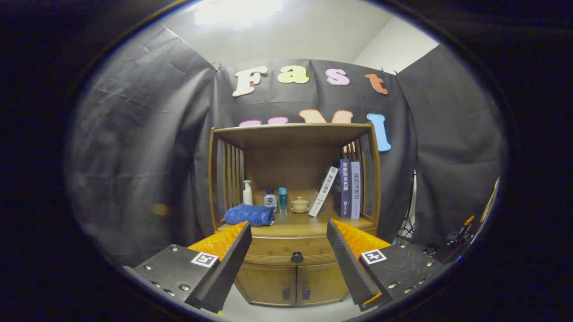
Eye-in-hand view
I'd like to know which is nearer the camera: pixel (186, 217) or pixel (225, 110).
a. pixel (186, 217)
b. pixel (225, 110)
a. pixel (186, 217)

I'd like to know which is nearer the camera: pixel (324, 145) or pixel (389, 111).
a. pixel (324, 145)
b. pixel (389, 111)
a. pixel (324, 145)

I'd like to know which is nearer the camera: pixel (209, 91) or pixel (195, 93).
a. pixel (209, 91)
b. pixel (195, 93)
b. pixel (195, 93)

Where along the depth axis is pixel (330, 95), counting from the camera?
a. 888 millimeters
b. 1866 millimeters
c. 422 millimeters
a. 888 millimeters

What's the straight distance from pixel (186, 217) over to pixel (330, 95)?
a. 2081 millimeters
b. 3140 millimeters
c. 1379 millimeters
c. 1379 millimeters

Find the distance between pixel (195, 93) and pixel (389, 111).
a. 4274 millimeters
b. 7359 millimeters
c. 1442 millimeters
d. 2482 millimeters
c. 1442 millimeters

